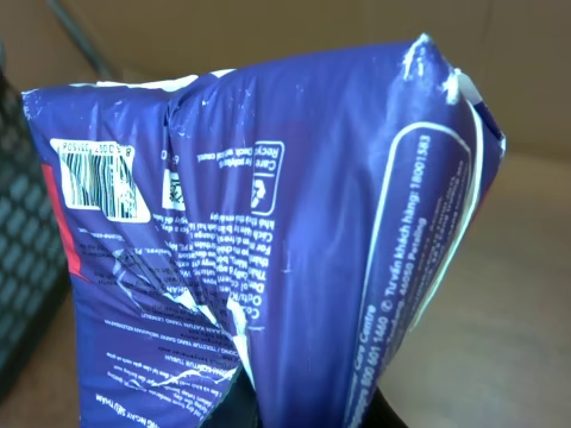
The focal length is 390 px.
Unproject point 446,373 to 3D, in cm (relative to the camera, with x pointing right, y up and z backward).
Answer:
(17.1, -17.0, -40.1)

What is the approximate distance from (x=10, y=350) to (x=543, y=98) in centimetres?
73.3

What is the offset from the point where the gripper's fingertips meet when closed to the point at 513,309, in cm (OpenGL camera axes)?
(24.9, -7.2, -32.1)

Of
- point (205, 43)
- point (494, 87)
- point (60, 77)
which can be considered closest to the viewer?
point (494, 87)

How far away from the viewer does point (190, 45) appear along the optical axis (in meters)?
0.69

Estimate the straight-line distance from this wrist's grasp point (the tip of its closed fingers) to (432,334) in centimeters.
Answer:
38.0

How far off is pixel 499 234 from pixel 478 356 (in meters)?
0.15

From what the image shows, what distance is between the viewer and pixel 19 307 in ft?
1.65

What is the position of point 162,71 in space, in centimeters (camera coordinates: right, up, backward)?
(-25.1, 29.1, -79.7)

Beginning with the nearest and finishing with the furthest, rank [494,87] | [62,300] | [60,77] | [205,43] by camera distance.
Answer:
[494,87] → [62,300] → [205,43] → [60,77]

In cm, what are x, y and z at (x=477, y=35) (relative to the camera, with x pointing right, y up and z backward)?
(21.8, 20.3, -42.4)

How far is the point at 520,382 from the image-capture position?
0.38m

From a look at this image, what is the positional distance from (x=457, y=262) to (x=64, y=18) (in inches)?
35.09

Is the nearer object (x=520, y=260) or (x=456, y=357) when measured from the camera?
(x=456, y=357)

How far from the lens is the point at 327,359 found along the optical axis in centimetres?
7.1

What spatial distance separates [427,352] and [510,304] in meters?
0.11

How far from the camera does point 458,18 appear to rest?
1.379 ft

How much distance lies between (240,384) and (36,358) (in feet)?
1.96

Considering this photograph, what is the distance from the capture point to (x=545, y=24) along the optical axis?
38.2cm

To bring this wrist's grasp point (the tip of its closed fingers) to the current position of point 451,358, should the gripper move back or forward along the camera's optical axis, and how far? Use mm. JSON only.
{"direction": "forward", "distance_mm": 312}

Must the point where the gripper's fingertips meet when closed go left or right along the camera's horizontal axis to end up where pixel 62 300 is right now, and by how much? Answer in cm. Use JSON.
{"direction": "left", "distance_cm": 32.8}

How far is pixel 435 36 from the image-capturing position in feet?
1.48

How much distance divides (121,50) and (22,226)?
47.7 centimetres

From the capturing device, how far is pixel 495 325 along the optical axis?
41.3 cm

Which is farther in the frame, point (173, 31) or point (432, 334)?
point (173, 31)

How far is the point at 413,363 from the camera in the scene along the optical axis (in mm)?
415

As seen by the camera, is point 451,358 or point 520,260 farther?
point 520,260
